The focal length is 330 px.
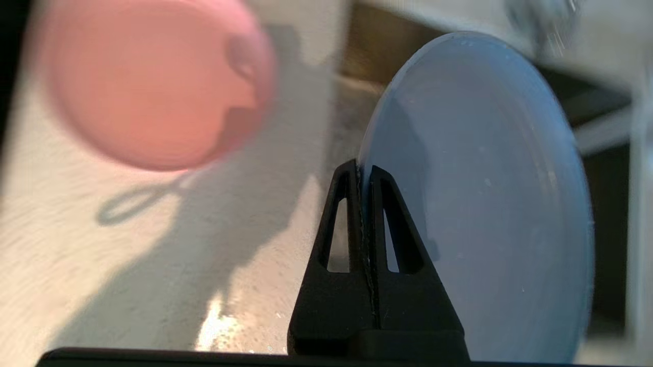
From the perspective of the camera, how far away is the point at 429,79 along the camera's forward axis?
6.40 inches

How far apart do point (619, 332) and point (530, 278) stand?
0.466 m

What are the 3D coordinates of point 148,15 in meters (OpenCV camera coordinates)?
(-0.176, -0.170, 0.324)

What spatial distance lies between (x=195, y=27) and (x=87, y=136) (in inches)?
5.82

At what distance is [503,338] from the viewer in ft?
0.590

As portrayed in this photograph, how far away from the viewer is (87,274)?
293 millimetres

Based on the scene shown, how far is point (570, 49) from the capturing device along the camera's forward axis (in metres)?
0.506

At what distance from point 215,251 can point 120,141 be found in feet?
0.441

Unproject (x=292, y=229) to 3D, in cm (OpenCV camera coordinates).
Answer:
(-3.7, 4.3, 35.1)

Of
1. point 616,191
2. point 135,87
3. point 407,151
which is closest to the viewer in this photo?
point 407,151

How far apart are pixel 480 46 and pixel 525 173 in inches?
3.26

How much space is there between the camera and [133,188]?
309 mm

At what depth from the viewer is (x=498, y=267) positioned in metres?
0.190

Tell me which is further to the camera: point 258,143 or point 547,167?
point 258,143

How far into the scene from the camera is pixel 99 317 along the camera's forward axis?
294 mm

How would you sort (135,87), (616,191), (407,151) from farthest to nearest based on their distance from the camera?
(616,191)
(135,87)
(407,151)

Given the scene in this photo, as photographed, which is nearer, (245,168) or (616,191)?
(245,168)

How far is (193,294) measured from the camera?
31.8 centimetres

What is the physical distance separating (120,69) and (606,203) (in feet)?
2.316

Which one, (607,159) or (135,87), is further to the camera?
(607,159)

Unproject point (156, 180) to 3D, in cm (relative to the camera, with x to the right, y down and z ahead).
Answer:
(-16.3, -0.8, 31.5)

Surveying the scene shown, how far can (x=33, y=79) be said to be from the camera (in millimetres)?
288

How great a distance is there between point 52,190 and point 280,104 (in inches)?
8.78
